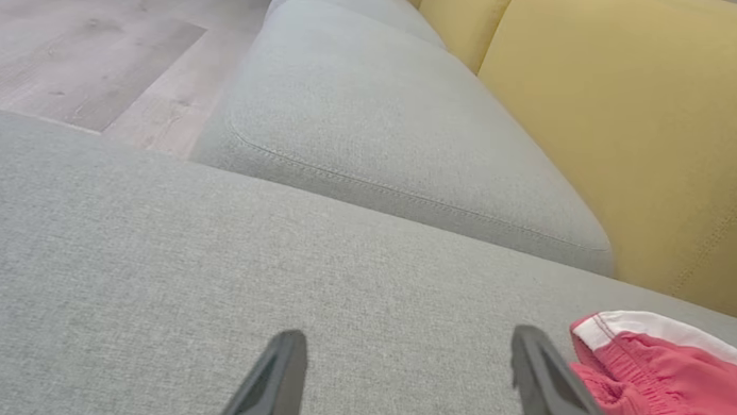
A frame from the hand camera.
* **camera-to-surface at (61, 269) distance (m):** 0.254
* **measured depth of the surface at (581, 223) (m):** 0.694
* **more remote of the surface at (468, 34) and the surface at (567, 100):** surface at (468, 34)
